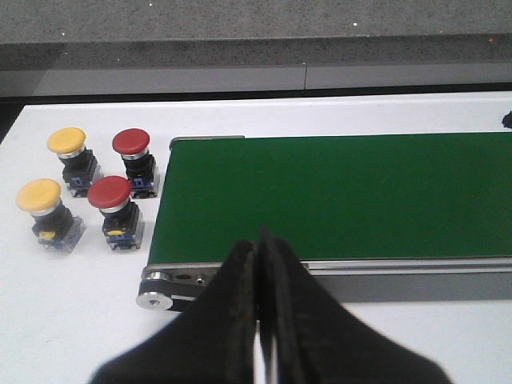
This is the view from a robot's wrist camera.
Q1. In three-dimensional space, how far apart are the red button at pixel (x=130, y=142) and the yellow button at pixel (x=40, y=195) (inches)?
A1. 3.8in

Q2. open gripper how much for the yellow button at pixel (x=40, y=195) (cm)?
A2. 3.7cm

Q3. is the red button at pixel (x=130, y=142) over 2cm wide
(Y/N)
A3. Y

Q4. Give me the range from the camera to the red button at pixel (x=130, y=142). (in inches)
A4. 16.1in

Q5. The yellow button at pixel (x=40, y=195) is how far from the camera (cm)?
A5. 36.0cm

